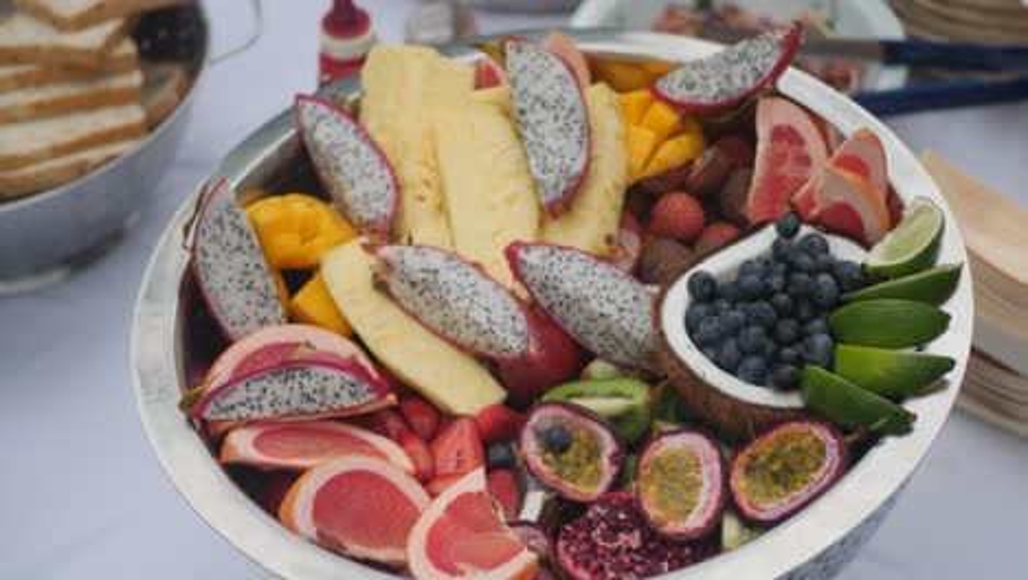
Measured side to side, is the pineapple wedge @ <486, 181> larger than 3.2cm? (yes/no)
yes
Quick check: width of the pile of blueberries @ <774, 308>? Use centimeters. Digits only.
8
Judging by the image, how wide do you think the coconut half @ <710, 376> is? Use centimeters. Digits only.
9
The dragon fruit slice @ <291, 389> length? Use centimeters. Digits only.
10
